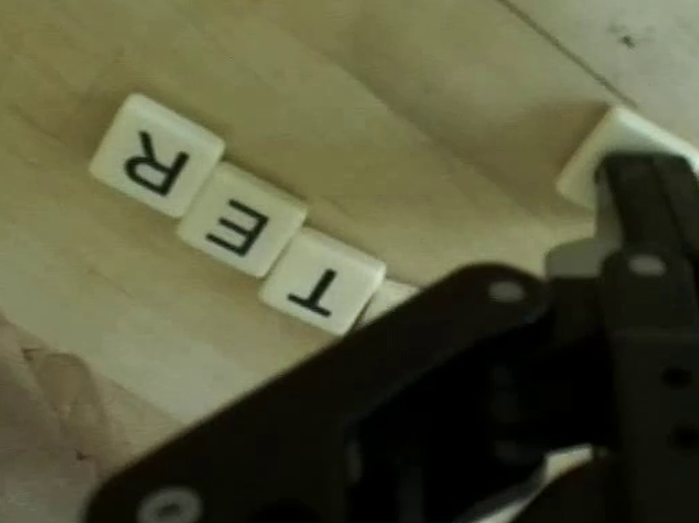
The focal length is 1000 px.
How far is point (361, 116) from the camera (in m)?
0.173
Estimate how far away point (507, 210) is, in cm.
18.1
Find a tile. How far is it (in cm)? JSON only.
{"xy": [158, 154], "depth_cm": 17.6}
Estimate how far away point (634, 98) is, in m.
0.168
